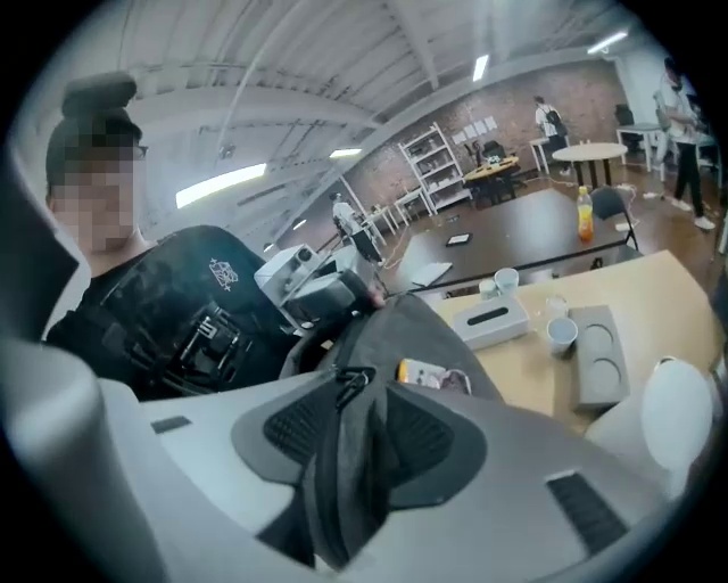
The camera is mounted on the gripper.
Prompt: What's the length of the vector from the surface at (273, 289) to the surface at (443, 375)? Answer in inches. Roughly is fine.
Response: approx 8 in

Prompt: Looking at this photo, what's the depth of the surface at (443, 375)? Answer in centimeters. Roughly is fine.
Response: 13 cm or so.

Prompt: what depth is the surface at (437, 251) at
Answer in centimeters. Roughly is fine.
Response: Roughly 104 cm.

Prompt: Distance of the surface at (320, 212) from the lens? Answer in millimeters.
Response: The surface at (320, 212) sits about 4219 mm away.

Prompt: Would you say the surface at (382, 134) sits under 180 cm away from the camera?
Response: no

